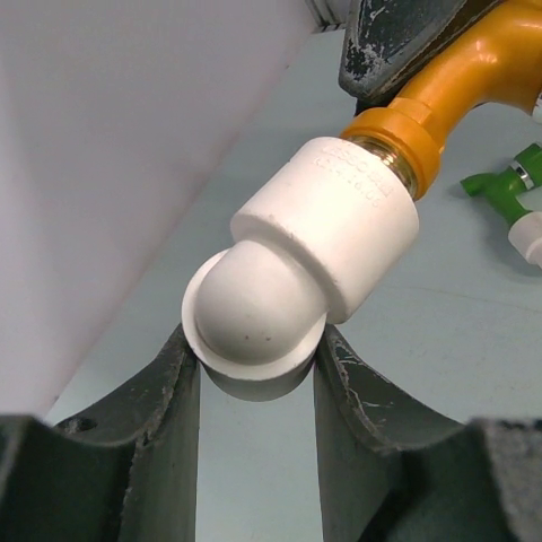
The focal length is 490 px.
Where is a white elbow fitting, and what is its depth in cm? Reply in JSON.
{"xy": [323, 228], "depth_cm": 10.3}
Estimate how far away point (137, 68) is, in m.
0.693
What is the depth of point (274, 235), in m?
0.104
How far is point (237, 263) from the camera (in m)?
0.105
